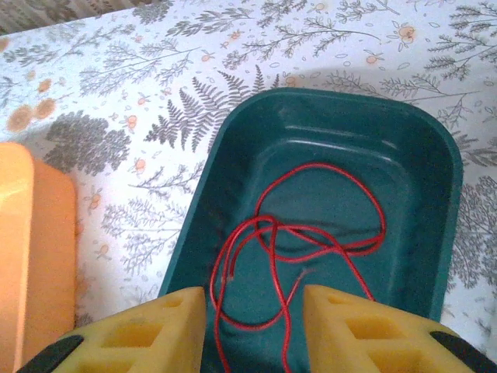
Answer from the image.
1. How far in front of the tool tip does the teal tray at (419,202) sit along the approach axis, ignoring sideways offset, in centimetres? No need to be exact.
13 centimeters
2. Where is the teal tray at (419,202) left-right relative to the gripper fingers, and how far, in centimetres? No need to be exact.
Right by 13 centimeters
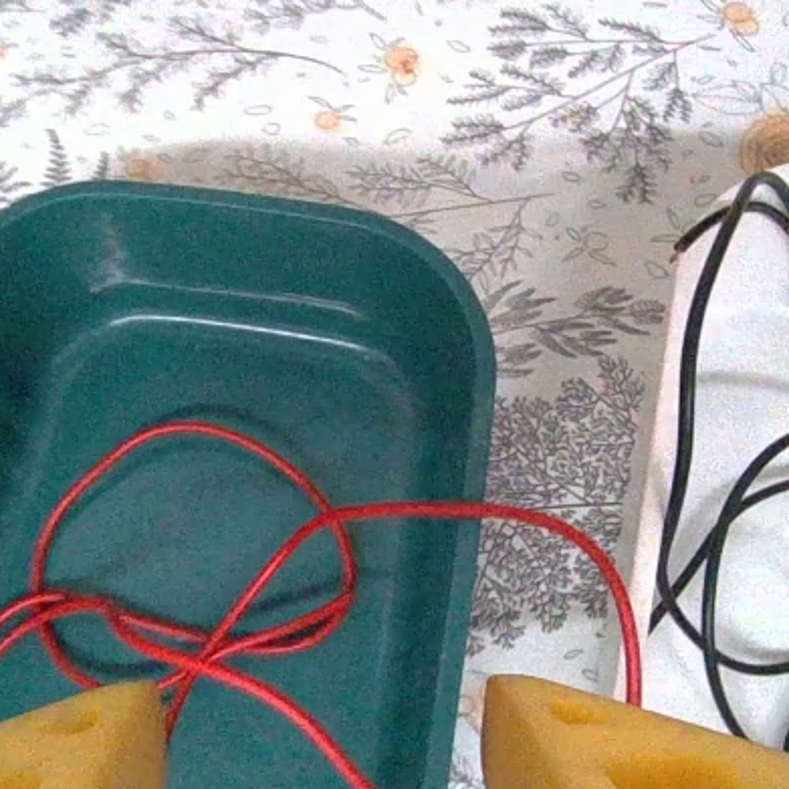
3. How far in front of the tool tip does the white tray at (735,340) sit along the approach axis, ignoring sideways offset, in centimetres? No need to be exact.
19 centimeters
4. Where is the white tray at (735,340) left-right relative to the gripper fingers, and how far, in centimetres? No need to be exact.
Right by 15 centimeters
